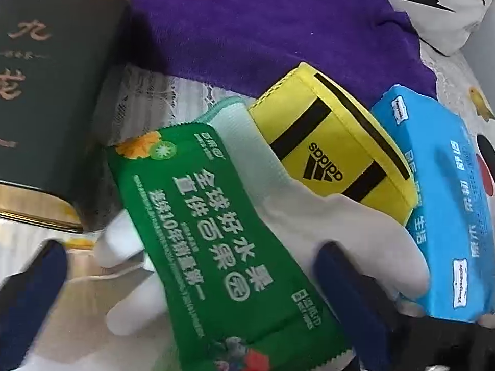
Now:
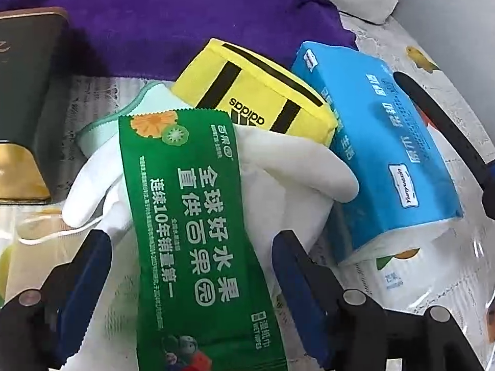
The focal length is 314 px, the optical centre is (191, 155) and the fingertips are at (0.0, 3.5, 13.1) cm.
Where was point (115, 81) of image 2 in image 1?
[174, 82]
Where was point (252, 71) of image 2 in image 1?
[343, 116]
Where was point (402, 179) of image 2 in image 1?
[461, 277]
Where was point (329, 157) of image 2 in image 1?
[405, 245]
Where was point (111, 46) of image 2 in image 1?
[178, 42]
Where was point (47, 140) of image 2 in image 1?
[85, 157]
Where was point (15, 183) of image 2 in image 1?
[39, 202]
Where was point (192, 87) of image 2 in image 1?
[273, 117]
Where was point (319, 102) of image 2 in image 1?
[406, 174]
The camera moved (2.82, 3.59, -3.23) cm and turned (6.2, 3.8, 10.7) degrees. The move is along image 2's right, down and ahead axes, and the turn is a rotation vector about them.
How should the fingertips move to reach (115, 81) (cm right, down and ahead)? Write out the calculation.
In image 1: (174, 82)
Lens distortion: small
With the camera's turn undone = (174, 82) rotated by (-6.2, -3.8, -10.7) degrees = (144, 123)
Parallax in y = 123 - 81 = 42 px
Pixels from centre = 123 - 155 = -32 px
Depth = (focal length × move down - pixels from centre × move ahead) / parallax = (314 × 3.59 - (-32) × (-3.23)) / 42 = (1127.26 - 103.36) / 42 = 1023.9 / 42 = 24.4 cm
Right of the camera ≈ -6.2 cm
Down from the camera ≈ -6.0 cm
From the fingertips = (right, down, depth) - fingertips = (-6.2, -6.0, 24.4) - (0.0, 3.5, 13.1) = (-6.2, -9.5, 11.3) cm
Between the fingers? no
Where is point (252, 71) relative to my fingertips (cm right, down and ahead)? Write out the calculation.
In image 1: (343, 116)
Lens distortion: too large to triangulate
Depth ≈ 19.0 cm
Right of the camera ≈ 3.8 cm
Down from the camera ≈ -5.3 cm
From the fingertips = (right, down, depth) - fingertips = (3.8, -5.3, 19.0) - (0.0, 3.5, 13.1) = (3.8, -8.8, 5.9) cm
Between the fingers? no
